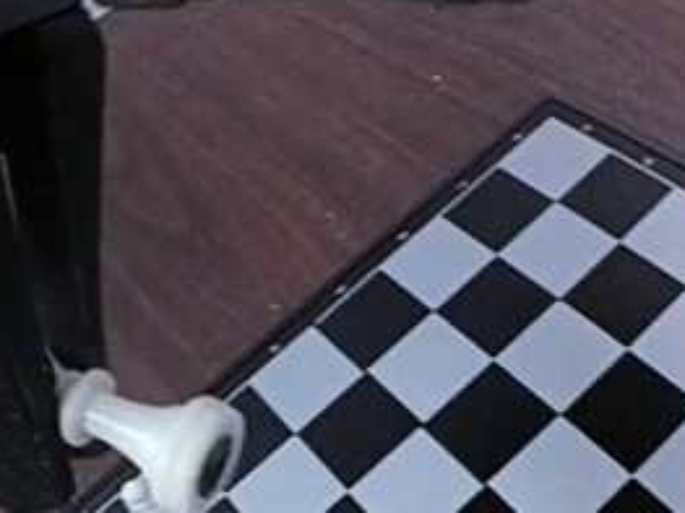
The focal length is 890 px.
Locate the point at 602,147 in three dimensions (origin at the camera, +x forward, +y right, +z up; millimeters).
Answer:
(331, 100, 43)

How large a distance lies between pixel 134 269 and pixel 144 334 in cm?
4.2

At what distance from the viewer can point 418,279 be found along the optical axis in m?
0.32

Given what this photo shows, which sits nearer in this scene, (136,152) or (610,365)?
(610,365)

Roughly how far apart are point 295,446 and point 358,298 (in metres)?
0.06

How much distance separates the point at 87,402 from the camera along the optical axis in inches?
5.42

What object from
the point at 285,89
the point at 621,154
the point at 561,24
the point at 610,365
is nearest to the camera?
the point at 610,365

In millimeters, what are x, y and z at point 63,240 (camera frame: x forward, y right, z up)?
(138, -45, 3)

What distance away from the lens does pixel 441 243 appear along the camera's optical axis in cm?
32.9

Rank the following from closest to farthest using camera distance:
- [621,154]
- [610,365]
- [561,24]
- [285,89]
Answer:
[610,365]
[621,154]
[561,24]
[285,89]

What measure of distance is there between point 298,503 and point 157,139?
0.25m

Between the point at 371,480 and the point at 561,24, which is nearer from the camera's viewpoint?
the point at 371,480

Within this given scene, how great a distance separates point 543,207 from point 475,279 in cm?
4.0

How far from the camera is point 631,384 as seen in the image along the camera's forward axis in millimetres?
266

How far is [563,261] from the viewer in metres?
0.30

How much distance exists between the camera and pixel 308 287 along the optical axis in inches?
14.18

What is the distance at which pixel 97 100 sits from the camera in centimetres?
14.2

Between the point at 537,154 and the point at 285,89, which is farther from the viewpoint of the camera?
the point at 285,89

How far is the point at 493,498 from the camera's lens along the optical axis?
0.843ft

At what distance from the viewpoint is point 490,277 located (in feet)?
1.02

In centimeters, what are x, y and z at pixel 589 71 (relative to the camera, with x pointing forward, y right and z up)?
(38.5, 11.1, 8.5)

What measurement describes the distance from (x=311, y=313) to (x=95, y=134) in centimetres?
19.5
